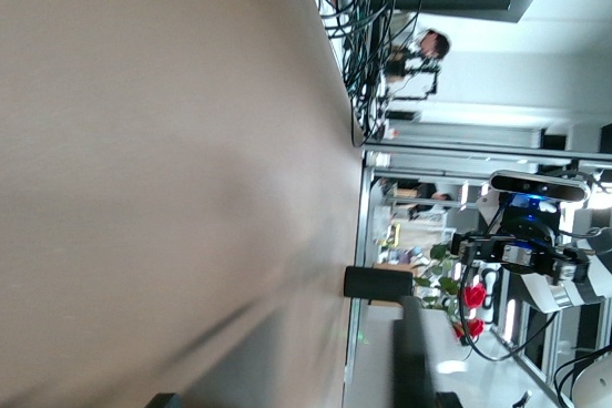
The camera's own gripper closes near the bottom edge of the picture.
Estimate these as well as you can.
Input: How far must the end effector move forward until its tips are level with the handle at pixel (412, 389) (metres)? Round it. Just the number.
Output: 0.12
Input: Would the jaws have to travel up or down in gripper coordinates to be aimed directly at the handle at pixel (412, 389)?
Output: down
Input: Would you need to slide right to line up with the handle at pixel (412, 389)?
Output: yep
